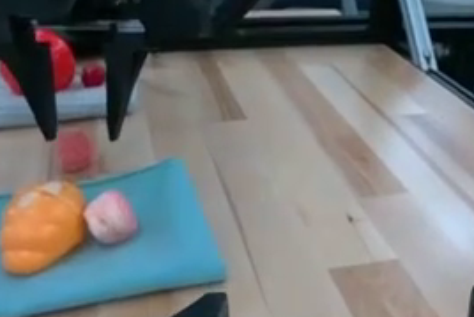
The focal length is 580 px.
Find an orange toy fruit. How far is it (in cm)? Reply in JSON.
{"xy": [43, 220], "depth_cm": 31.6}
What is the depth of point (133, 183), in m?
0.384
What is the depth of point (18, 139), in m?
0.470
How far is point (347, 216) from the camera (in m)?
0.397
